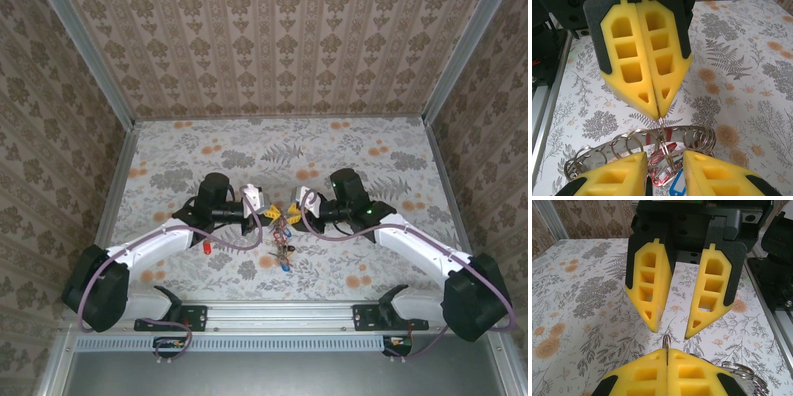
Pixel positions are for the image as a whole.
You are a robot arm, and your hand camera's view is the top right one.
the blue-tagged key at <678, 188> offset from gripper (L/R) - 2cm to the right
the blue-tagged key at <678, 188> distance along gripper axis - 8cm
